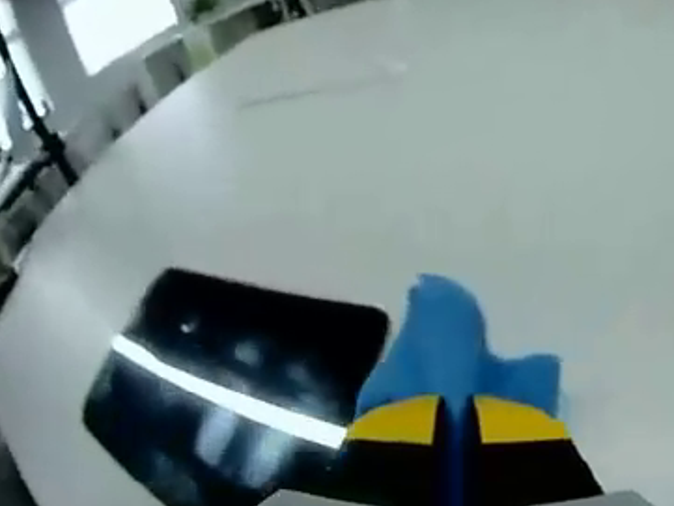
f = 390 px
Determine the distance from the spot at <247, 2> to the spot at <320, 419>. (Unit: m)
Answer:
4.000
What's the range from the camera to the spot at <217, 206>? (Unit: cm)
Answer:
37.7
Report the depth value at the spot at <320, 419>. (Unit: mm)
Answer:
182
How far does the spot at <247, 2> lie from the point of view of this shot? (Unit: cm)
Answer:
320.7
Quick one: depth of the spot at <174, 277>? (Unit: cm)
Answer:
31.6
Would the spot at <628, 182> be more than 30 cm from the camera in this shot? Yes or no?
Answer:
No.
